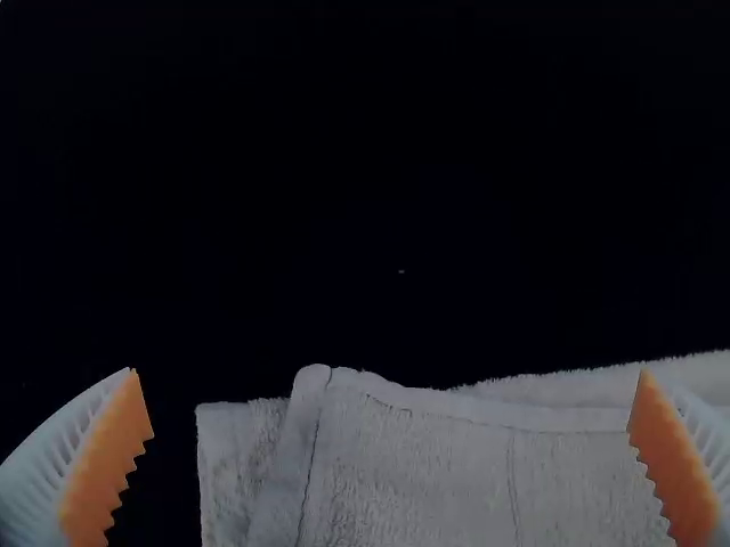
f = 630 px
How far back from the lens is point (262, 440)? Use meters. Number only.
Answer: 0.183
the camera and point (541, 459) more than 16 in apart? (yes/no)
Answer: No.
